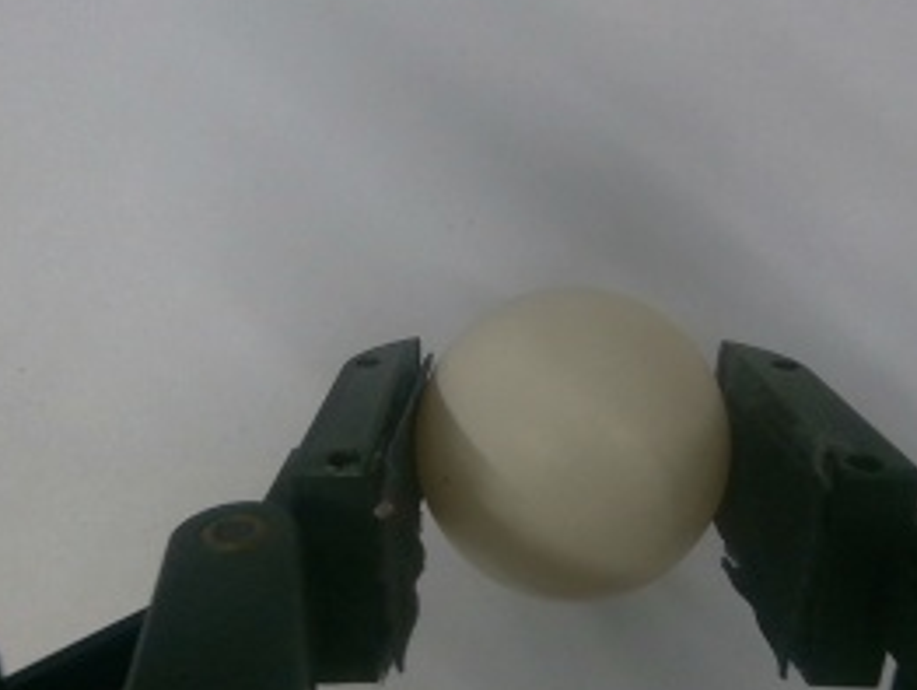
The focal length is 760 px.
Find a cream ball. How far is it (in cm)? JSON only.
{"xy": [572, 439], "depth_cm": 8.2}
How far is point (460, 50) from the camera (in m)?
0.17
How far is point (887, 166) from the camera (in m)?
0.17
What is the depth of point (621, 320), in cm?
9.3
